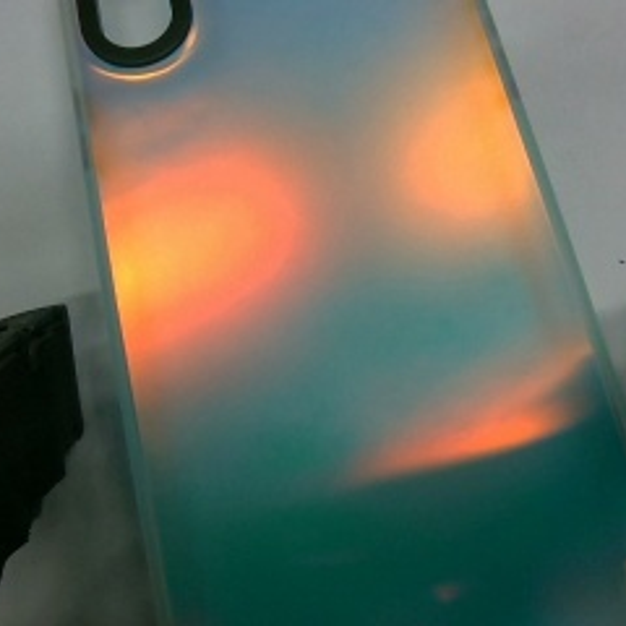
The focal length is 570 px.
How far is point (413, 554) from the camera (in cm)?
8.1
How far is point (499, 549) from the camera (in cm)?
8.1
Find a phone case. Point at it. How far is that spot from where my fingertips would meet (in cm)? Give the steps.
Where the fingertips would meet: at (350, 350), depth ≈ 11.4 cm
Phone case: at (384, 457), depth ≈ 8.4 cm
Ahead = object depth - fingertip depth = 8.4 - 11.4 = -3.0 cm
Right of the fingertips ≈ 0.3 cm
Down from the fingertips ≈ 1.4 cm
Total distance = √(ahead² + right² + down²) = √((-3.0)² + 0.3² + 1.4²) = 3.3 cm
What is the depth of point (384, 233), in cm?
9.9
